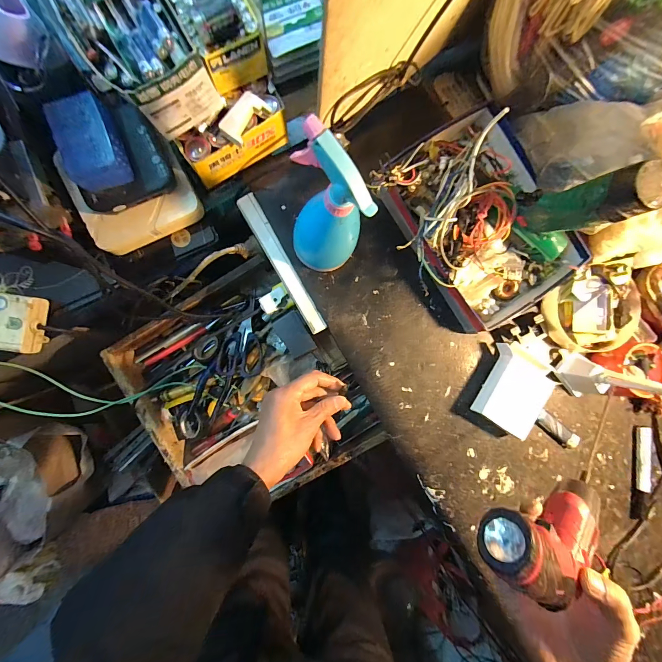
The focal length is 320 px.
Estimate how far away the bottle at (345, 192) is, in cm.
36.6
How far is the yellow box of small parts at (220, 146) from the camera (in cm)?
42.1
